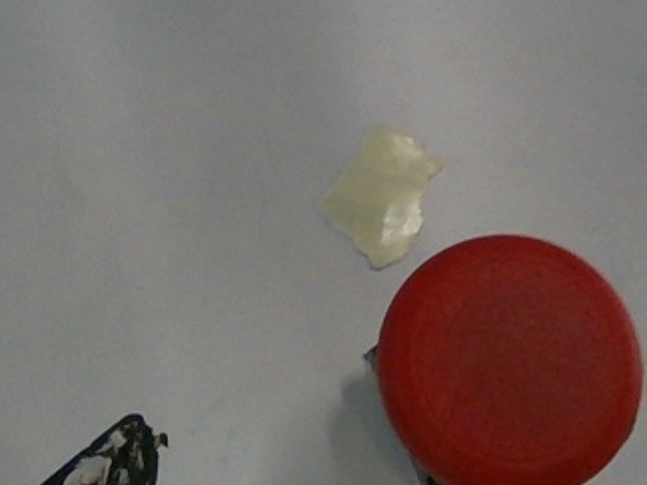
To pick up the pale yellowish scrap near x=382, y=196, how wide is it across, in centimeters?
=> ~2.2 centimeters
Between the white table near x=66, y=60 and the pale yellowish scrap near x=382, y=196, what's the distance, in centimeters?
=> ~8.3 centimeters
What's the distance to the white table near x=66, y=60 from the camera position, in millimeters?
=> ~194 millimeters
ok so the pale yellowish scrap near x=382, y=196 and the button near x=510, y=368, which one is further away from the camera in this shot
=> The pale yellowish scrap
